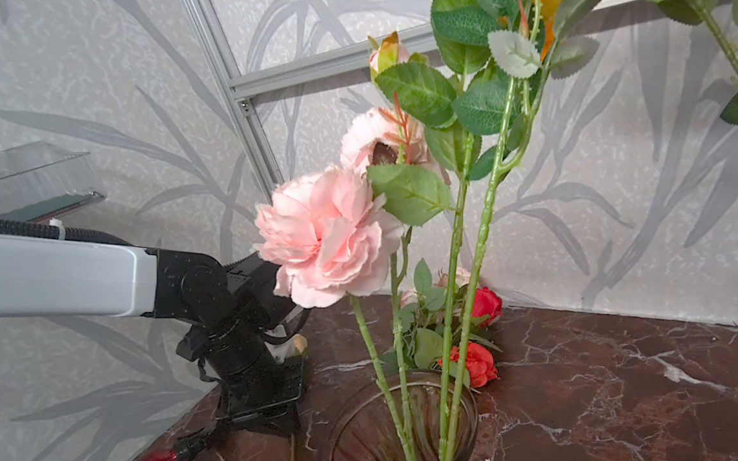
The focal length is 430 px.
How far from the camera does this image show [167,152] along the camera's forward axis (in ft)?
2.700

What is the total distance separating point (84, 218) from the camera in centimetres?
73.2

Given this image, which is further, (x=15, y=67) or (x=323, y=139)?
(x=323, y=139)

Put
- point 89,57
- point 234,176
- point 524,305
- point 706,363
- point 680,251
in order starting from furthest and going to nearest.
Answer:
point 234,176
point 89,57
point 524,305
point 680,251
point 706,363

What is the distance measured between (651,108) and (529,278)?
0.294m

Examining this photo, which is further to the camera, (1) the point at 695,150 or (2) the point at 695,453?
(1) the point at 695,150

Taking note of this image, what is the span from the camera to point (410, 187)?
0.266 metres

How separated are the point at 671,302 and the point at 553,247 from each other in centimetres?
18.1

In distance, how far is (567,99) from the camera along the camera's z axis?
21.61 inches

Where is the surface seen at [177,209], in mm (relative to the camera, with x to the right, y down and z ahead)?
(-318, -25, 832)

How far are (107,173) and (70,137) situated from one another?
2.35 inches

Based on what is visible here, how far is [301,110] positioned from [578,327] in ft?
1.913

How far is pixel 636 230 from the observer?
1.803 feet

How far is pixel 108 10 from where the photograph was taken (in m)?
0.772

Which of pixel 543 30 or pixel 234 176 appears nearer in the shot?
pixel 543 30

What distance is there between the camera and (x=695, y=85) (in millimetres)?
457

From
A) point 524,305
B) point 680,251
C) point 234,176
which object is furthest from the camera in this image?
point 234,176

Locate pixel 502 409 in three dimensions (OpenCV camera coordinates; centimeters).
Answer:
(16.5, 20.8, 49.7)

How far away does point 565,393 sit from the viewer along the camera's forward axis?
0.483 m

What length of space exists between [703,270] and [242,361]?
22.80 inches

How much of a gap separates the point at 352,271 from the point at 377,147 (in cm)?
10.2

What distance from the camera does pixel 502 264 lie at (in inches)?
27.78

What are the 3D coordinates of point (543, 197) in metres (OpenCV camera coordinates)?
(0.258, -0.044, 0.617)
